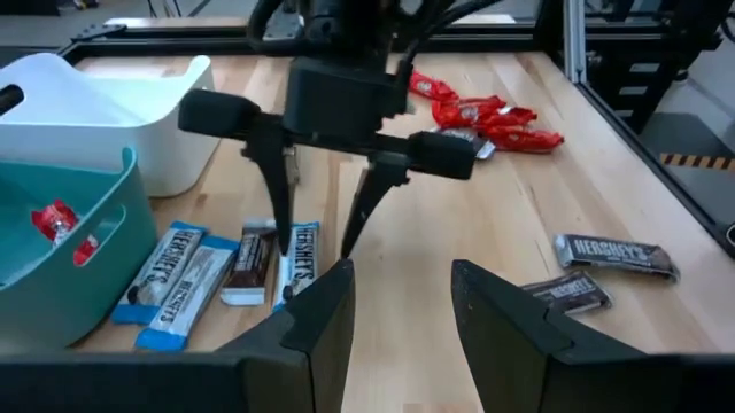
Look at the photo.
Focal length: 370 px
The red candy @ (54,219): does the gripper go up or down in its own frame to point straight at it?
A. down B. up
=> A.
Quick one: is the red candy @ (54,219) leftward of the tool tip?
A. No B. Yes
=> B.
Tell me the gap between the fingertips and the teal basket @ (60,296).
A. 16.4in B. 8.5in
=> B.
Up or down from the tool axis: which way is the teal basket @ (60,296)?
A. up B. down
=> B.
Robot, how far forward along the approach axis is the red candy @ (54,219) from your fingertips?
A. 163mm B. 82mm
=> A.
